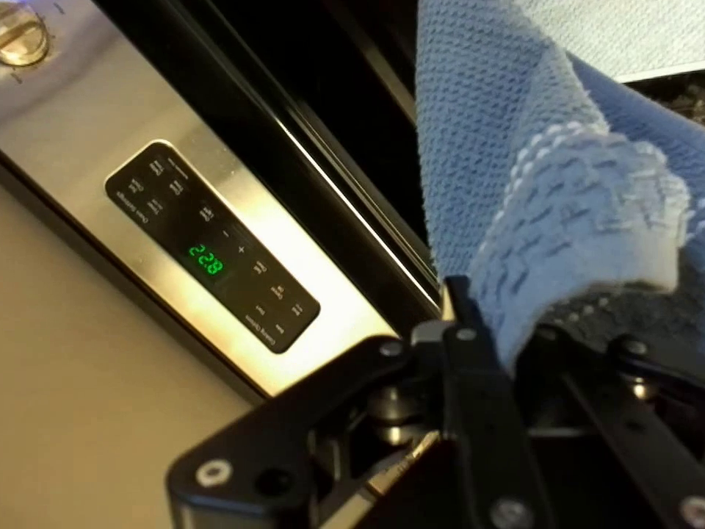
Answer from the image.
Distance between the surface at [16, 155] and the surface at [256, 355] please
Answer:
29 cm
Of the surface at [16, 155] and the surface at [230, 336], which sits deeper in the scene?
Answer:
the surface at [230, 336]
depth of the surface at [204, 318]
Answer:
56 cm
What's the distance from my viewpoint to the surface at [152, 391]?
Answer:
60 cm
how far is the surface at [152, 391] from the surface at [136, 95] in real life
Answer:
31 cm
